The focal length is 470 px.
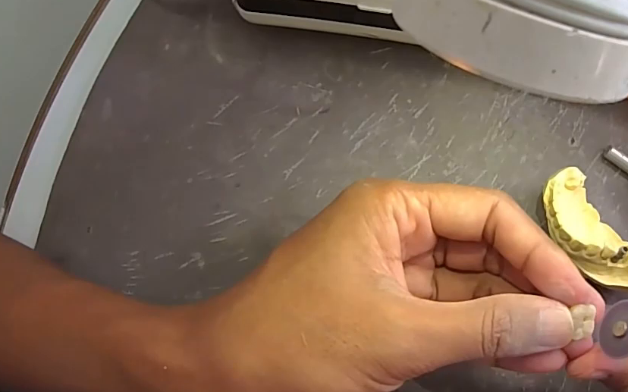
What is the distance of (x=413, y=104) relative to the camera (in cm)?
21.1

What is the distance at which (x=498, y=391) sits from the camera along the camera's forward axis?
18.0cm

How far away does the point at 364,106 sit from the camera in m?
0.212

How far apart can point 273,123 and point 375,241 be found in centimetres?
9.1

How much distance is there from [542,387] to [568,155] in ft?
0.373

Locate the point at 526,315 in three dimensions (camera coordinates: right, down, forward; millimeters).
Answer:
(62, 37, 127)

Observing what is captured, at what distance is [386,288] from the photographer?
134 mm

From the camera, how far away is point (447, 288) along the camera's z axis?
0.548 ft

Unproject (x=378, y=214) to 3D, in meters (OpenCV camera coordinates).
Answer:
(0.020, 0.006, 0.146)

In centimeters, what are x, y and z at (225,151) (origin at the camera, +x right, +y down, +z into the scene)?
(-4.0, -1.9, 20.9)

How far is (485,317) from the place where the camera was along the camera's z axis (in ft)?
0.411

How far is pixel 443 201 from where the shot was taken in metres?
0.148

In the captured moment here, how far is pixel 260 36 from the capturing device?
8.78 inches

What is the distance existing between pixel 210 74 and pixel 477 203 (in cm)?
14.1

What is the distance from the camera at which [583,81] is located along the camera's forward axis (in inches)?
8.17
